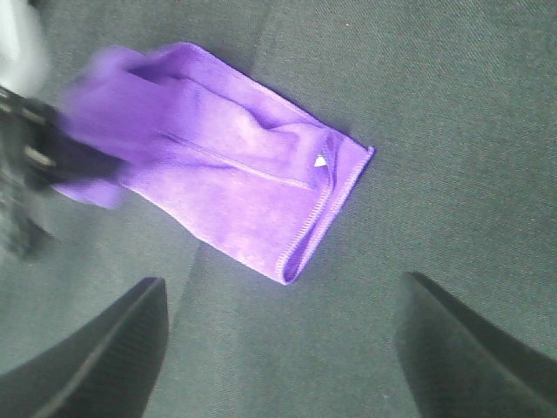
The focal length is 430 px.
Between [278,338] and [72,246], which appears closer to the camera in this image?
[278,338]

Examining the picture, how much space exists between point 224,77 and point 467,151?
199mm

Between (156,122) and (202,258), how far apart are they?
124mm

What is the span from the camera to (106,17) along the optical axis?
1.414 ft

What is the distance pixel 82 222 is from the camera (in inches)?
17.15

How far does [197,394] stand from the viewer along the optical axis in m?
0.377

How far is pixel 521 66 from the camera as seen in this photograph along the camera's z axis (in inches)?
11.62

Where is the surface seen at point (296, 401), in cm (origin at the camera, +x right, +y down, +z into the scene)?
(1.4, 16.2, 34.4)

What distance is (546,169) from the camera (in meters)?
0.286

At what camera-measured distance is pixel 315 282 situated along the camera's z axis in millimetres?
342

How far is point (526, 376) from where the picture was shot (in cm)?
7.0

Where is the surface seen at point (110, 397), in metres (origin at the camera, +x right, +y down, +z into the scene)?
(-0.032, 0.039, 0.083)

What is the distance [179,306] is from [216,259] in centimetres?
5.7

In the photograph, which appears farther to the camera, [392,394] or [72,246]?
[72,246]

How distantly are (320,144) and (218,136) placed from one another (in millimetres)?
89

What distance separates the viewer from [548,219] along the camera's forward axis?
0.931 ft

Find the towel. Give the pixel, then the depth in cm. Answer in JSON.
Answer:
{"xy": [236, 174], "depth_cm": 35.4}
